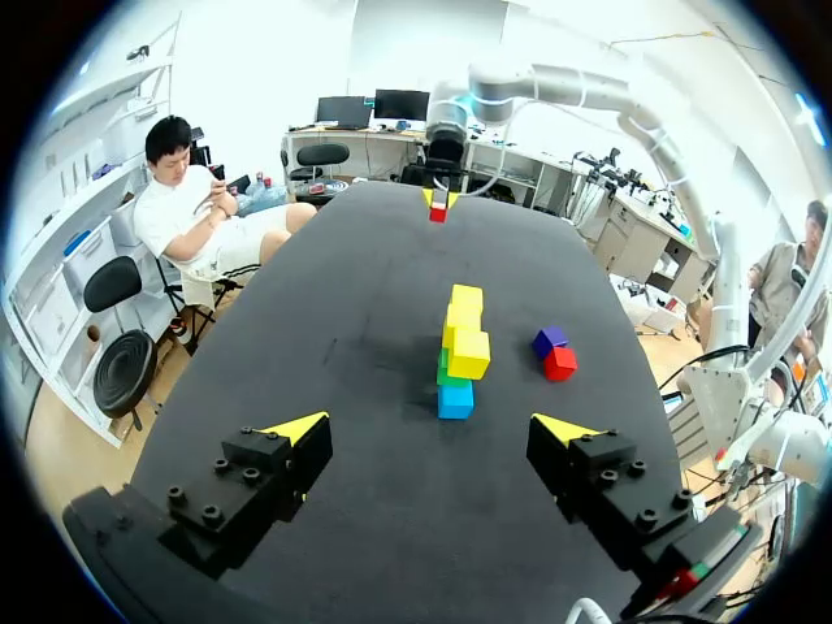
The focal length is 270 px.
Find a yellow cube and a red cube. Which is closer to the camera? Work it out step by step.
Yellow cube: pixel (469, 356), depth ≈ 21.6 cm
Red cube: pixel (562, 363), depth ≈ 30.1 cm
Compare the depths: 21.6 < 30.1
Answer: yellow cube
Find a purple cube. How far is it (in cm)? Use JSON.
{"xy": [550, 337], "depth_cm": 32.9}
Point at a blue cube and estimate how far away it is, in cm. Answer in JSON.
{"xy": [455, 399], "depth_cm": 25.1}
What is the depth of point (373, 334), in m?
0.334
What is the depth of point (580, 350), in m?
0.362
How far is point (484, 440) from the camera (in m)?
0.253
